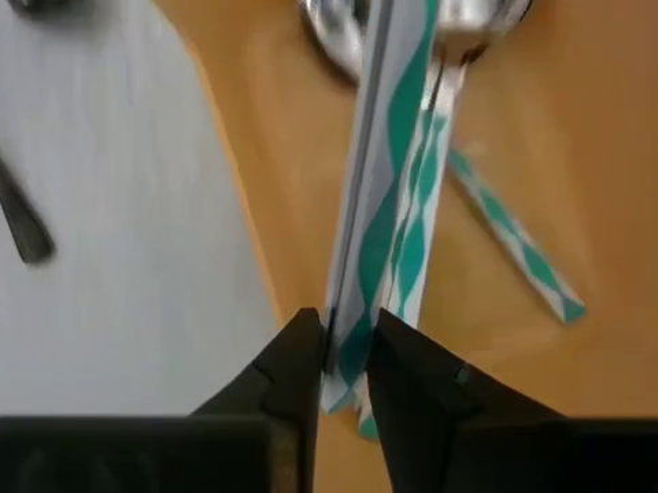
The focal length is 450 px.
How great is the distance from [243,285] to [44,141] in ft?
0.402

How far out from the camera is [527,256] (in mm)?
193

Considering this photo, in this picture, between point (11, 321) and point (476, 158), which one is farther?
point (11, 321)

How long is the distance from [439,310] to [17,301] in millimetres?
208

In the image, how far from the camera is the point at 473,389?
0.067m

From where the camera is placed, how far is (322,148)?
20.2cm

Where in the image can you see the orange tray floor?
(624, 206)

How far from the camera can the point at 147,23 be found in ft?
0.675

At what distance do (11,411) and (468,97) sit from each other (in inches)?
10.61

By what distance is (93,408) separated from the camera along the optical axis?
215mm

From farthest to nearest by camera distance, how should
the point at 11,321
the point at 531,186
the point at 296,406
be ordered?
the point at 11,321 → the point at 531,186 → the point at 296,406

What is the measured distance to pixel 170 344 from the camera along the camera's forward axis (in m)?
0.213

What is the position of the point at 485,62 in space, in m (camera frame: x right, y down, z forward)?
(0.065, -0.077, 0.190)

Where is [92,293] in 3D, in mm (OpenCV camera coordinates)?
(-118, 24, 213)

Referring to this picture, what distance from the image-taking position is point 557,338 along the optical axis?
0.183m

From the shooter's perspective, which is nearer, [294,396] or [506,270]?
[294,396]

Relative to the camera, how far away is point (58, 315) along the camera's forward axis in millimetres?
213

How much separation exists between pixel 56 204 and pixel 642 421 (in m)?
0.239
